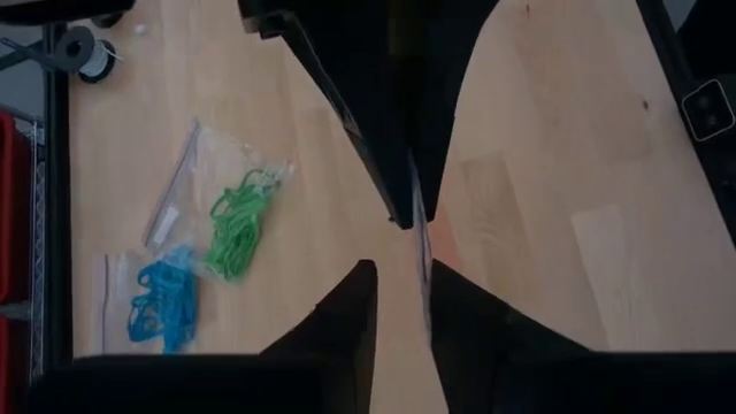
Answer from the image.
(1) From where the camera stands, is the spot at (199, 171) or the spot at (366, 299) closer?
Solution: Going with the spot at (366, 299).
(2) Can you tell how far the spot at (125, 263) is from the camera, in centimeters?
Solution: 46.6 centimetres, roughly.
(3) I'd like the distance from the camera to the spot at (225, 96). In centimeters, please.
Solution: Roughly 47.0 centimetres from the viewpoint.
(4) I'd like the distance from the camera to the spot at (188, 109). In centimeters, please.
Solution: Roughly 48.1 centimetres from the viewpoint.
(5) What's the straight distance from the spot at (225, 96) over to the spot at (125, 263), in centimeters?
Solution: Around 24.7 centimetres, point to point.
